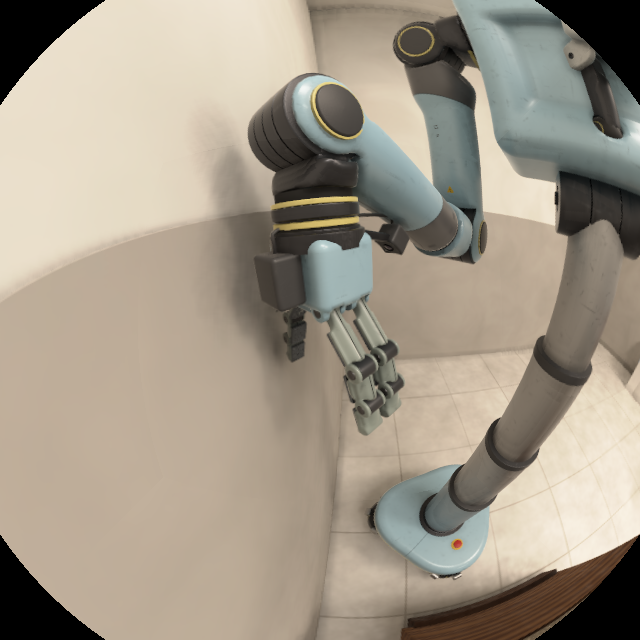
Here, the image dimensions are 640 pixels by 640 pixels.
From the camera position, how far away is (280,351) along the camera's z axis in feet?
0.932

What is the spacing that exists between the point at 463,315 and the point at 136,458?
77.73 inches

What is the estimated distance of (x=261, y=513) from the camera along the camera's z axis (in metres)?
0.175

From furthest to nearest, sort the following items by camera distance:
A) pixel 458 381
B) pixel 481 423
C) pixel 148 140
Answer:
1. pixel 458 381
2. pixel 481 423
3. pixel 148 140

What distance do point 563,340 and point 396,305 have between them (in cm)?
147.6

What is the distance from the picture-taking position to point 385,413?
0.178 m

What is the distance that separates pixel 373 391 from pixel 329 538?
1.059 metres

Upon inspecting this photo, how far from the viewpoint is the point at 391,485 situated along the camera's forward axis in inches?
37.00

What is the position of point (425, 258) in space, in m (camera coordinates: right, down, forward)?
(0.731, -0.426, 1.458)

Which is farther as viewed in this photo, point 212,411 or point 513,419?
point 513,419

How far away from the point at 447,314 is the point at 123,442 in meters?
1.902

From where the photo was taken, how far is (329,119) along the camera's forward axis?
0.313 feet

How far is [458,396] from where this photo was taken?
1.393 meters

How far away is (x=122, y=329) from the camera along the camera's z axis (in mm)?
72

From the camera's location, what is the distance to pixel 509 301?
148.9 centimetres

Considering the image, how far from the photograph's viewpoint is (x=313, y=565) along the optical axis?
0.369 m

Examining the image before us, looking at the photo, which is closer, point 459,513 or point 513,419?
point 513,419

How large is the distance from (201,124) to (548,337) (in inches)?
18.88

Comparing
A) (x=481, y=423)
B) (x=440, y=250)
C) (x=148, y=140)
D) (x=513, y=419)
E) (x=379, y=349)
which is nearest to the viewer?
(x=148, y=140)

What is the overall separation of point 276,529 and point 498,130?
1.779ft

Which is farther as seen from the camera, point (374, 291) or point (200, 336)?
point (374, 291)

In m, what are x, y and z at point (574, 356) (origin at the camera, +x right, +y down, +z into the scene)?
(0.356, 0.051, 0.180)

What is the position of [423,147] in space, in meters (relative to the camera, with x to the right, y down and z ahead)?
(0.667, -1.112, 1.102)
